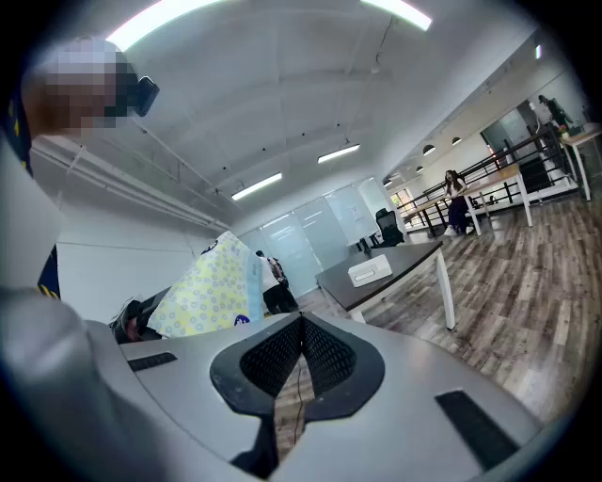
For this image, determine the depth of the spot at pixel (369, 143). (in meters)
around 3.88 m
What's the camera's distance to the spot at pixel (370, 315)? (in meters)
around 1.53 m
I'd like to know the distance between the spot at pixel (357, 236) and the spot at pixel (411, 320). (in meters)
around 3.16 m
Distance of the spot at pixel (230, 186) from the lens? (in meters)
around 3.31 m
please estimate depth for the spot at pixel (357, 236)
(in meters)
around 4.04 m
Check which of the spot at pixel (411, 320) and the spot at pixel (310, 120) is farther from the camera.
the spot at pixel (310, 120)
depth of the spot at pixel (394, 283)
(in meters)
around 0.66 m
